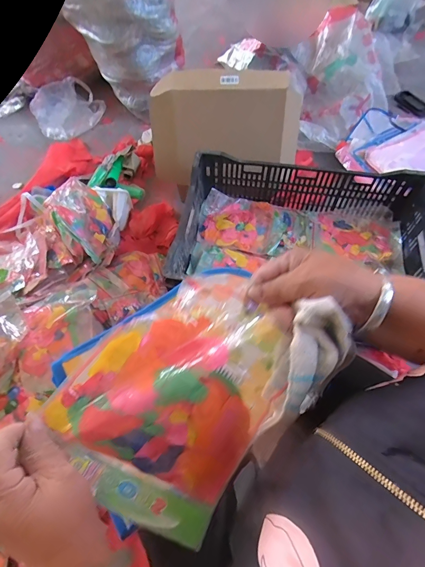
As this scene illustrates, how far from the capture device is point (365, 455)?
19.6cm

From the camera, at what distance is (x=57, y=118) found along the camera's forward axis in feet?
4.642

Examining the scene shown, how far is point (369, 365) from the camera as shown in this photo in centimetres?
41.9

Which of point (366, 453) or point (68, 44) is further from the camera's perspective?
point (68, 44)

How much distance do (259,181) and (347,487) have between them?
84.9 centimetres

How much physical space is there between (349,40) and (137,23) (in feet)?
2.641

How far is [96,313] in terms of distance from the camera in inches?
32.18

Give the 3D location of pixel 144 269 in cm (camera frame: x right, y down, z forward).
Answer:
(-19.5, -4.0, 94.1)

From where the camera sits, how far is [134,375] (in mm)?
291

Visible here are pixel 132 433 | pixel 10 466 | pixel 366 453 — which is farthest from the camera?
pixel 132 433

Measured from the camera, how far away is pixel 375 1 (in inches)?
77.32

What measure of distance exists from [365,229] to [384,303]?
2.326 ft

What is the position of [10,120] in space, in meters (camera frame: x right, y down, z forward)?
(-0.867, -0.700, 1.404)

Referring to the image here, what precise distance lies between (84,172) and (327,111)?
3.153 ft

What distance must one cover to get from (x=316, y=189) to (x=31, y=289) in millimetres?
818

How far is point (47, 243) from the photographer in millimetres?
897

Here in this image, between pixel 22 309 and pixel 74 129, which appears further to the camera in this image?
pixel 74 129

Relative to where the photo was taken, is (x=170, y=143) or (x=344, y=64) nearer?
(x=170, y=143)

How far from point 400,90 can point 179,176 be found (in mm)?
1113

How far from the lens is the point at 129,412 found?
272mm

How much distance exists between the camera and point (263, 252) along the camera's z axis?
0.904 m

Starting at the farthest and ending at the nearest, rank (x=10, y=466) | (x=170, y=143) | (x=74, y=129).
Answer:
1. (x=74, y=129)
2. (x=170, y=143)
3. (x=10, y=466)

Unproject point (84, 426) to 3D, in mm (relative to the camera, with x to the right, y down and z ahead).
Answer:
(-105, 117, 268)
